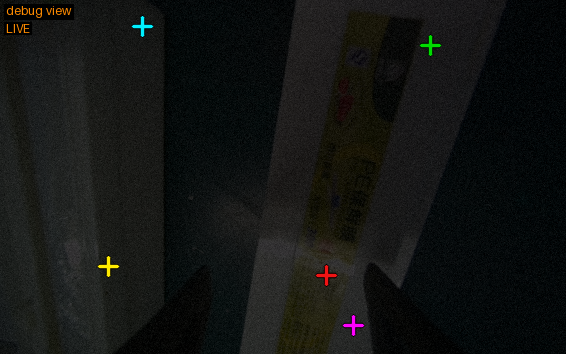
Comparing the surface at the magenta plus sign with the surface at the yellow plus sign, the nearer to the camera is the surface at the magenta plus sign.
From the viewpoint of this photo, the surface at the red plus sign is 11.2 cm away.
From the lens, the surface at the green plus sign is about 8.4 cm away.
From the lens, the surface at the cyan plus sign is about 15.4 cm away.
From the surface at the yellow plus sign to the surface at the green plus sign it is 25.1 cm.
